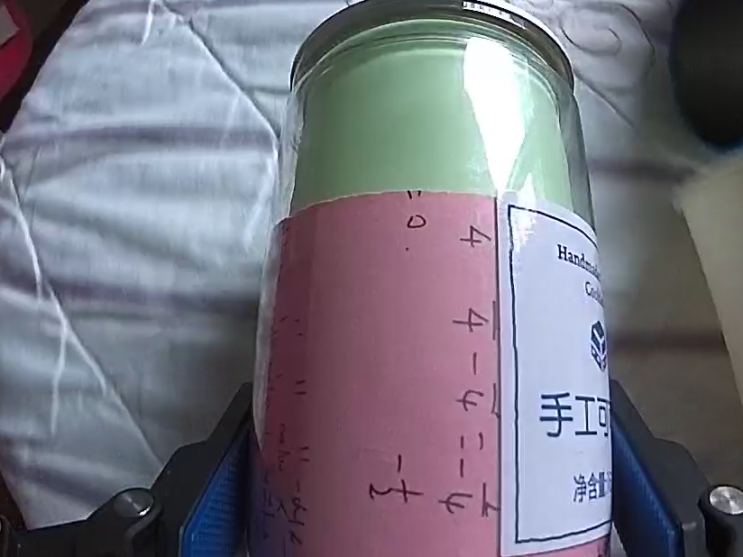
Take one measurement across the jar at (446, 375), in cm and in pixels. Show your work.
Actual span ≈ 5.7 cm
Edges: (257, 368), (607, 382)
Span in the image = √((607 − 257)² + (382 − 368)²) = 350 px
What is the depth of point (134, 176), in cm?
17.6
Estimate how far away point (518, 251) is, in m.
0.085
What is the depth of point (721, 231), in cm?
13.3
